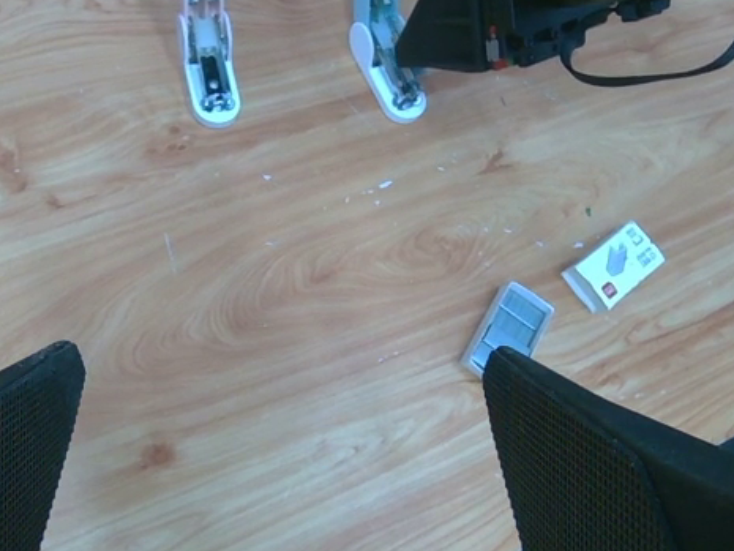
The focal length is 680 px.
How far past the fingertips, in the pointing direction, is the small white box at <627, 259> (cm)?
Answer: 18.2
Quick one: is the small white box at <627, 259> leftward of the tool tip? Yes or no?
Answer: No
